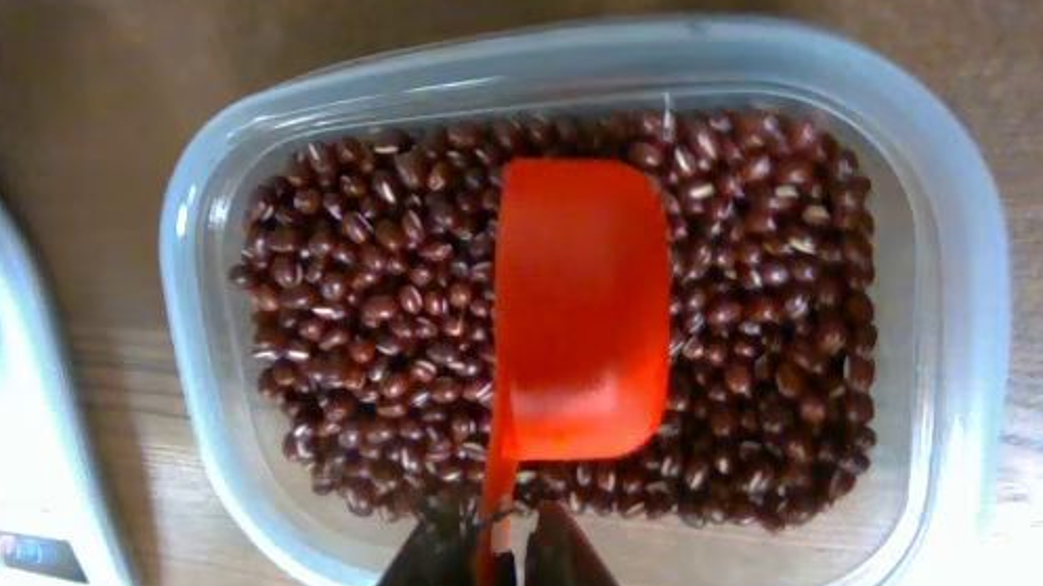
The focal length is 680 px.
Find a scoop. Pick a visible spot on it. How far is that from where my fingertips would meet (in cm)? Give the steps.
Where the fingertips would meet: at (502, 534), depth: about 9.5 cm
Scoop: at (582, 244), depth: about 12.1 cm
Ahead = object depth - fingertip depth = 12.1 - 9.5 = 2.6 cm
Right of the fingertips: about 1.4 cm
Down from the fingertips: about -4.2 cm
Straight-line distance = sqrt(ahead^2 + right^2 + down^2) = sqrt(2.6^2 + 1.4^2 + (-4.2)^2) = 5.1 cm
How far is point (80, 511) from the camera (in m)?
0.279
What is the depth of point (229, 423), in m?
0.162
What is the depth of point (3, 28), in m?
0.256
